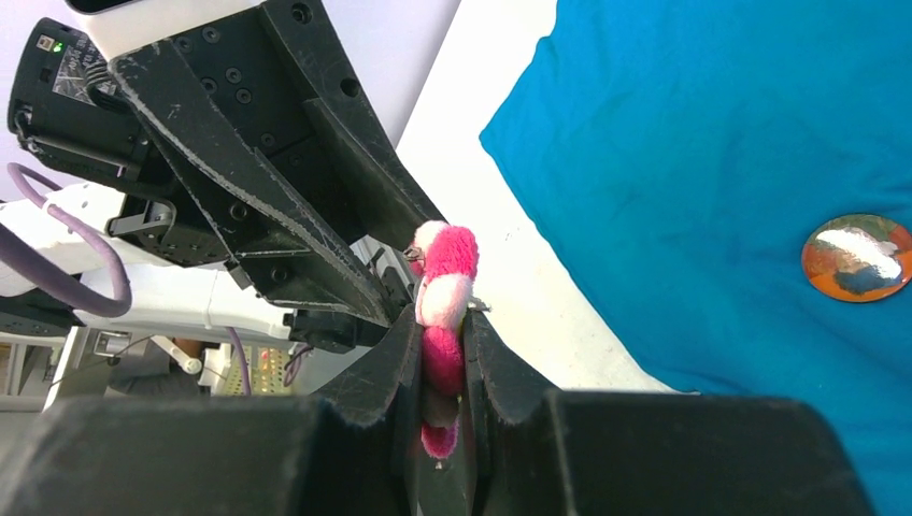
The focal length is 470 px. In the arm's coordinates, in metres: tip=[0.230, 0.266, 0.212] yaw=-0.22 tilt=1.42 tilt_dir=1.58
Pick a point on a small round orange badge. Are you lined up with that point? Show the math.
Small round orange badge: pixel (856, 255)
Going straight down, the gripper lands at: (750, 376)
Gap right in the picture ~ 0.063 m
Gap up in the picture ~ 0.048 m
Picture right, in the arm's axes = (cos(yaw), sin(yaw)) = (cos(-0.22), sin(-0.22)) = (0.976, -0.218)
Picture up, in the arm's axes = (-sin(yaw), cos(yaw)) = (0.218, 0.976)
Move = gap right * picture right + gap up * picture up = 0.063 * (0.976, -0.218) + 0.048 * (0.218, 0.976) = (0.072, 0.033) m
Goal = tip + move = (0.230, 0.266) + (0.072, 0.033) = (0.302, 0.299) m
Distance to move = sqrt(0.072**2 + 0.033**2) = 0.079 m
Lined up (within 0.02 m)? 0.079 >= 0.02, so no
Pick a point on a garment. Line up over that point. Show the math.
Garment: pixel (698, 129)
Going straight down, the gripper lands at: (750, 376)
Gap right in the picture ~ 0.007 m (measured in the arm's xy plane; from this camera angle, the point appears left of the landing spot)
Gap up in the picture ~ 0.164 m
Picture right, in the arm's axes = (cos(yaw), sin(yaw)) = (cos(-0.22), sin(-0.22)) = (0.976, -0.218)
Picture up, in the arm's axes = (-sin(yaw), cos(yaw)) = (0.218, 0.976)
Move = gap right * picture right + gap up * picture up = 0.007 * (0.976, -0.218) + 0.164 * (0.218, 0.976) = (0.043, 0.159) m
Goal = tip + move = (0.230, 0.266) + (0.043, 0.159) = (0.273, 0.425) m
Distance to move = sqrt(0.043**2 + 0.159**2) = 0.165 m
Lined up to begin with (within 0.02 m)? 0.165 >= 0.02, so no
